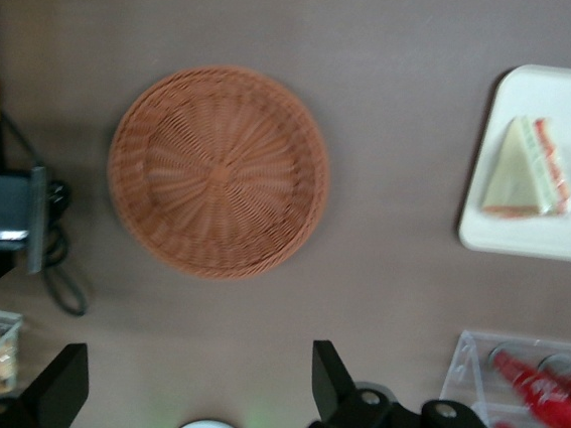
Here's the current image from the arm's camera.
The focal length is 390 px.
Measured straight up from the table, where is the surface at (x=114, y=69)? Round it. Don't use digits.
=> zero centimetres
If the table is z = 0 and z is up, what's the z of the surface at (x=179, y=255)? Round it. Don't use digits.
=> five centimetres
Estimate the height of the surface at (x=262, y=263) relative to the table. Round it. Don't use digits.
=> five centimetres
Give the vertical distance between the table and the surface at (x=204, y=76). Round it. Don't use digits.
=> five centimetres
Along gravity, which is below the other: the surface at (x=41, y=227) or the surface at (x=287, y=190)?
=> the surface at (x=287, y=190)
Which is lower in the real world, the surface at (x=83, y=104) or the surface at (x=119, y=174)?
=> the surface at (x=83, y=104)
